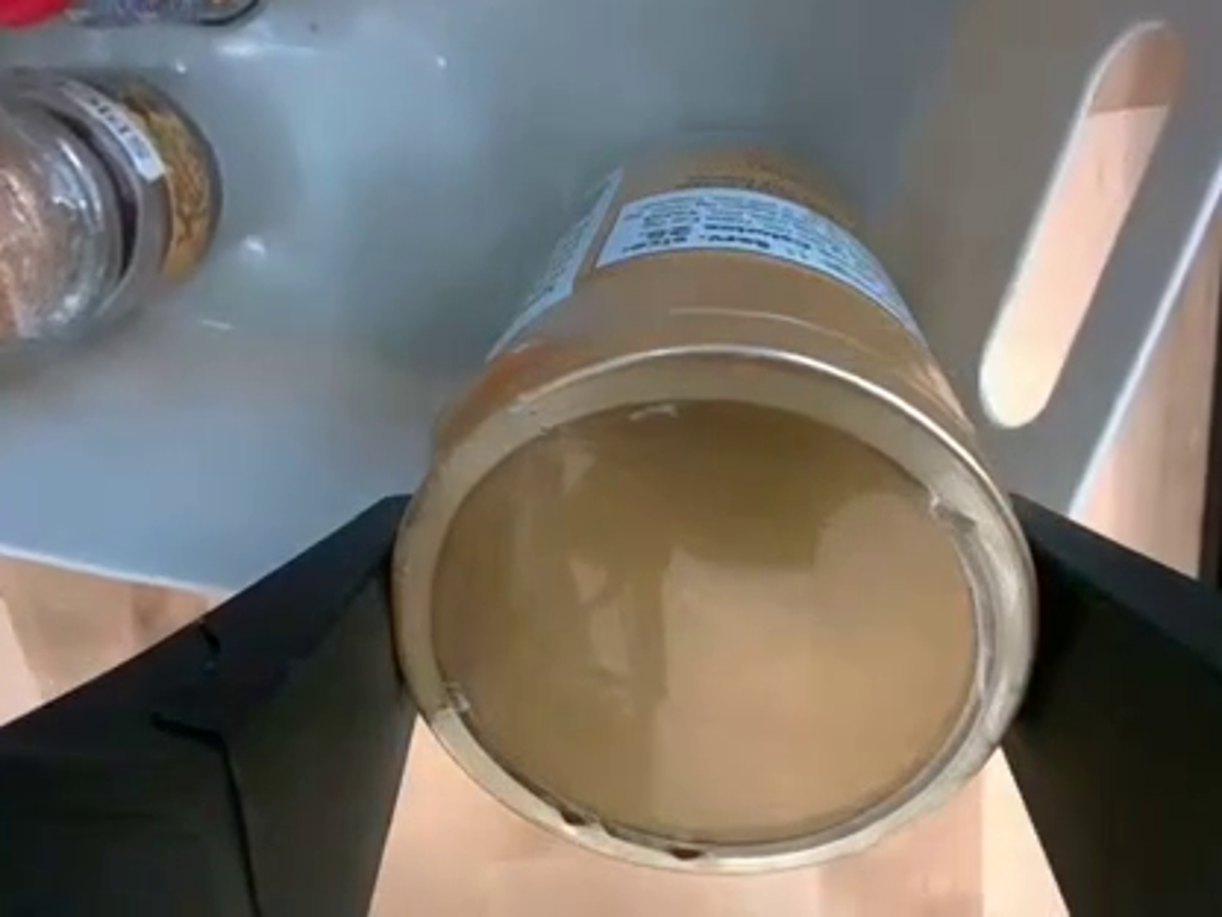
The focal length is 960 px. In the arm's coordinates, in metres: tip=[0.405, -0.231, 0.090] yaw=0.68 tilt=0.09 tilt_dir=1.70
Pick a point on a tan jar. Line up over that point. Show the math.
Tan jar: at (694, 627)
Going straight down, the gripper lands at: (709, 542)
Error right in the picture ≈ -0.005 m
Error up in the picture ≈ 0.002 m
Picture right, in the arm's axes = (cos(yaw), sin(yaw)) = (cos(0.68), sin(0.68)) = (0.778, 0.629)
Picture up, in the arm's axes = (-sin(yaw), cos(yaw)) = (-0.629, 0.778)
Move = error right × picture right + error up × picture up = -0.005 × (0.778, 0.629) + 0.002 × (-0.629, 0.778) = (-0.005, -0.002) m
Goal = tip + move = (0.405, -0.231) + (-0.005, -0.002) = (0.400, -0.233) m
Distance to move = √((-0.005)² + (-0.002)²) = 0.005 m
Lined up before the move (within 0.02 m)? 0.005 < 0.02, so yes
